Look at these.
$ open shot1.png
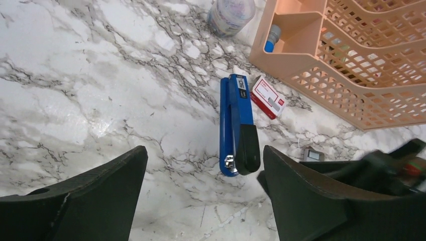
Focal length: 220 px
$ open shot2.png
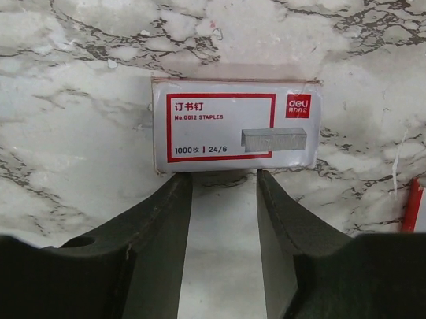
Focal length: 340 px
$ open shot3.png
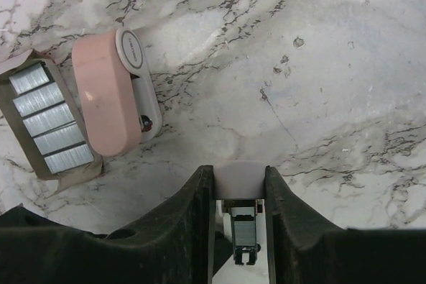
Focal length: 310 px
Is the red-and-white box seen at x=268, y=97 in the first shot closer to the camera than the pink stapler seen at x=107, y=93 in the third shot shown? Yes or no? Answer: No.
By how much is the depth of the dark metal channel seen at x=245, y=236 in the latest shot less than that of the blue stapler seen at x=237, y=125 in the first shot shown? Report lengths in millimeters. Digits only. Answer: 110
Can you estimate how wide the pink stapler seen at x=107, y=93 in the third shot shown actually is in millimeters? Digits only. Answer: 40
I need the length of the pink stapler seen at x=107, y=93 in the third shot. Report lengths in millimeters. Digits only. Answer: 60
